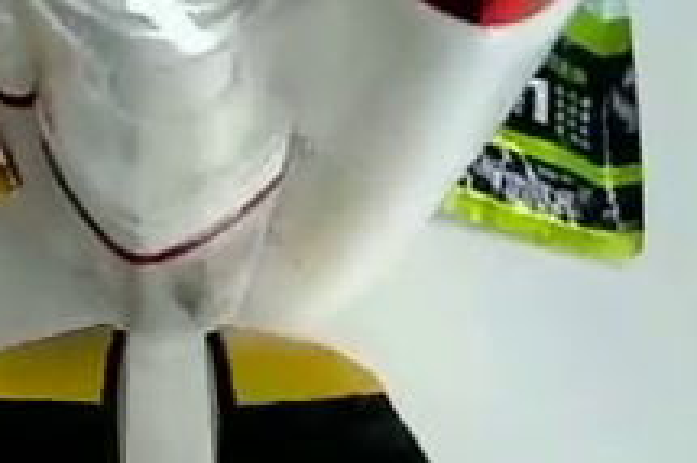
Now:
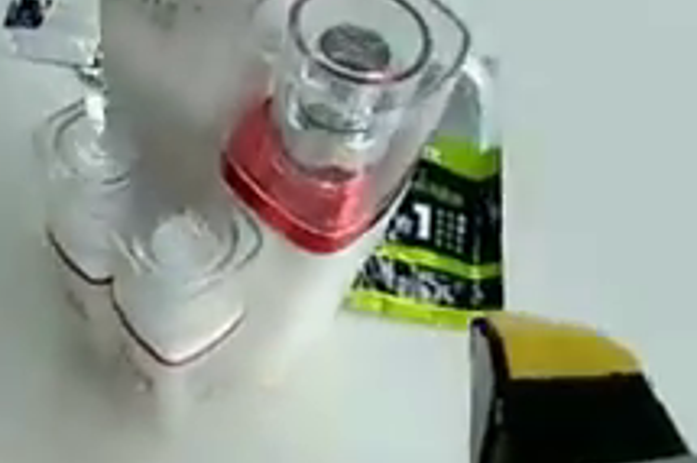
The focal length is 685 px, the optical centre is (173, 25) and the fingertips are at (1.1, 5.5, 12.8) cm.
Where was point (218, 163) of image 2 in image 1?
out of view
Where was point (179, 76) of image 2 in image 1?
out of view
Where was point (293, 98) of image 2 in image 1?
out of view
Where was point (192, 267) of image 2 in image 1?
[179, 13]
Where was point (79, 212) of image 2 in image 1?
out of view
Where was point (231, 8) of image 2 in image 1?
out of view
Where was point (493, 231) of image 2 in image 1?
[627, 125]
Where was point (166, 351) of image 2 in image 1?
[135, 230]
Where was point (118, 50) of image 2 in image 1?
out of view
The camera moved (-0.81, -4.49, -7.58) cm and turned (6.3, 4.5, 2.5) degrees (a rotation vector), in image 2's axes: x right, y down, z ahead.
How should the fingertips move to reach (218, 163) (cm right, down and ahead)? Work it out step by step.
Match in image 1: out of view, so can't triangulate
Depth by eye ≈ 16.3 cm
Right of the camera = (x - centre x) · depth / focal length = (218 - 173) · 16.3 / 685 = 1.1 cm
Down from the camera = (y - centre y) · depth / focal length = (163 - 25) · 16.3 / 685 = 3.3 cm
Offset = (right, down, depth) - fingertips = (1.1, 3.3, 16.3) - (1.1, 5.5, 12.8) = (0.0, -2.2, 3.5) cm
Is that point where the fingertips would close? no
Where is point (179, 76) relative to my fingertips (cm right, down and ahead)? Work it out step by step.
Match in image 1: out of view, so can't triangulate
Depth by eye ≈ 16.5 cm
Right of the camera = (x - centre x) · depth / focal length = (179 - 173) · 16.5 / 685 = 0.1 cm
Down from the camera = (y - centre y) · depth / focal length = (76 - 25) · 16.5 / 685 = 1.2 cm
Offset = (right, down, depth) - fingertips = (0.1, 1.2, 16.5) - (1.1, 5.5, 12.8) = (-1.0, -4.3, 3.7) cm
Is that point where the fingertips would close? no
